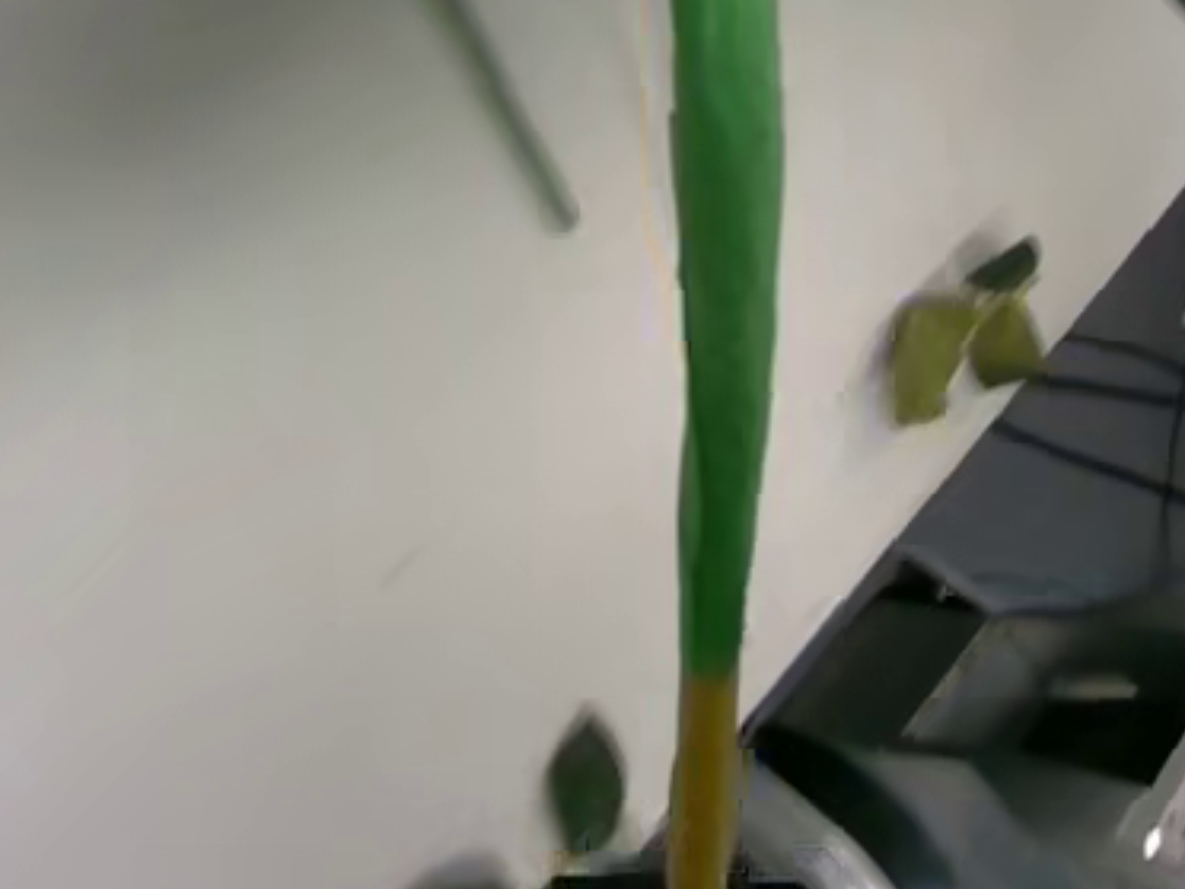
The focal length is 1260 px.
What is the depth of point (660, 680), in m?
0.42
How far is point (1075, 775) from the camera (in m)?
0.52
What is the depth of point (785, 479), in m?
0.45
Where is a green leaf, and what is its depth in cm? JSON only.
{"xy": [581, 782], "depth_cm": 39.5}
